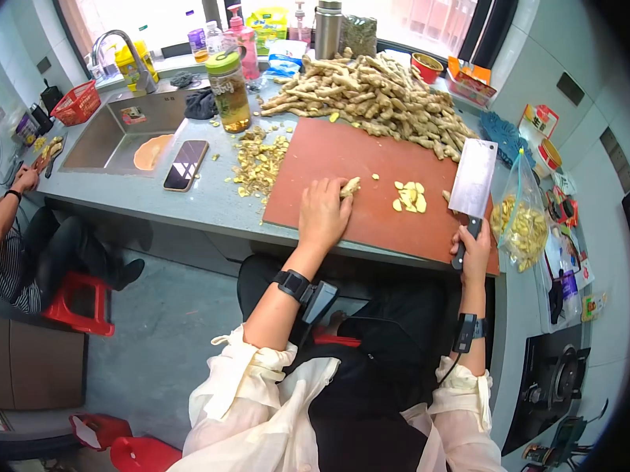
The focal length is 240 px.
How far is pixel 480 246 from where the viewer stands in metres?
0.372

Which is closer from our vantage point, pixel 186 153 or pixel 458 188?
pixel 458 188

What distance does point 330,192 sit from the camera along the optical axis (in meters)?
0.404

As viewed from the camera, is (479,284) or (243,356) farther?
(479,284)

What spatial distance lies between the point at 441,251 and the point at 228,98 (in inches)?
21.36

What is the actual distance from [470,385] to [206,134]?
0.799 metres

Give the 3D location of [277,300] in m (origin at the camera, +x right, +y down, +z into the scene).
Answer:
(-0.054, 0.096, 0.345)

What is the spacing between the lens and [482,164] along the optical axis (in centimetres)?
39.7

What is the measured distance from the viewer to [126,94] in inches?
25.72

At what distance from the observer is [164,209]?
0.451 metres

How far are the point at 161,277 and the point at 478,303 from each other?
1.400m

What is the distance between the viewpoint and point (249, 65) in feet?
1.918

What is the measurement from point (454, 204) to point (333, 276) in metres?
0.865

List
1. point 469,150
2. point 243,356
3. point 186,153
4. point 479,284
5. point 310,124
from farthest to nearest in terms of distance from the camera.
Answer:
point 310,124, point 186,153, point 469,150, point 479,284, point 243,356

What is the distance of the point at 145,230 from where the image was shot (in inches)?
46.67

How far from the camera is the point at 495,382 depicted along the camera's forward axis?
0.349 meters

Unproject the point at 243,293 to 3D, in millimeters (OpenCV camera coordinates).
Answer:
(-190, 156, 614)

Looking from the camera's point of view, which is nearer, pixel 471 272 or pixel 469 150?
pixel 471 272

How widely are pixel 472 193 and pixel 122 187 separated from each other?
2.694 feet

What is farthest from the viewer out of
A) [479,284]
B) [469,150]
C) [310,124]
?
[310,124]

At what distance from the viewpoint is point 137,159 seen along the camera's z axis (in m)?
0.697

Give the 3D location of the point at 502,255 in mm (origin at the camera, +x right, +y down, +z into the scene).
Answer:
(461, 49, 458)

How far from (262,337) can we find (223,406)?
0.112 m
